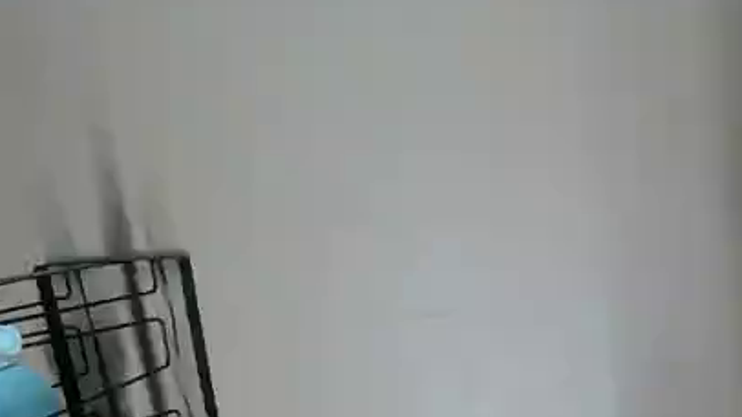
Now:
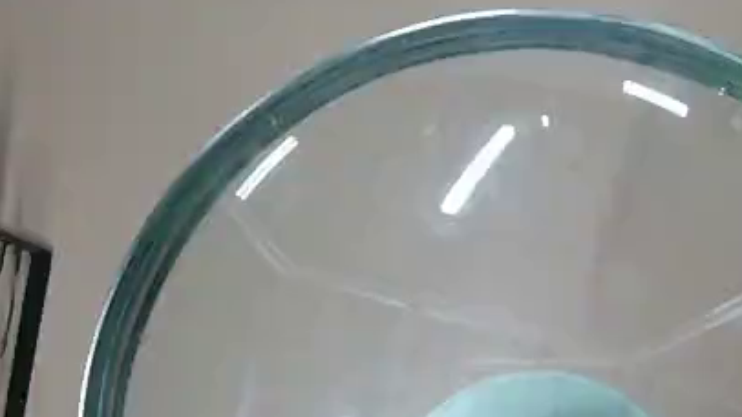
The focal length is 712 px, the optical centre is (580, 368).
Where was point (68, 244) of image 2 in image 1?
[199, 243]
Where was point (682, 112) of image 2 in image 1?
out of view
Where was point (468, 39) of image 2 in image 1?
out of view
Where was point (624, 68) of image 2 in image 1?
out of view
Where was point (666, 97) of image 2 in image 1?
out of view
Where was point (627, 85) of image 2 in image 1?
out of view
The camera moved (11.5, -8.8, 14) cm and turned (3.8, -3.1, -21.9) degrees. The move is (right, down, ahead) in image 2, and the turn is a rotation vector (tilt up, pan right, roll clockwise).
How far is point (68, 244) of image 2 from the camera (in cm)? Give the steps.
Match in image 1: (199, 243)
Lens distortion: small
Corrected for the turn = (199, 243) rotated by (-3.8, 3.1, 21.9) degrees = (313, 172)
Disparity in x = 313 − 68 = 245 px
Pixels from centre = 313 − 580 = -267 px
Depth = (focal length × move right − pixels from centre × move ahead) / disparity = (712 × 11.5 − (-267) × 14) / 245 = (8188 − (-3738)) / 245 = 11926 / 245 = 48.7 cm
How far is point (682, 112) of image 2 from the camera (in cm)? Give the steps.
Match in image 1: out of view, so can't triangulate
Depth ≈ 18.3 cm
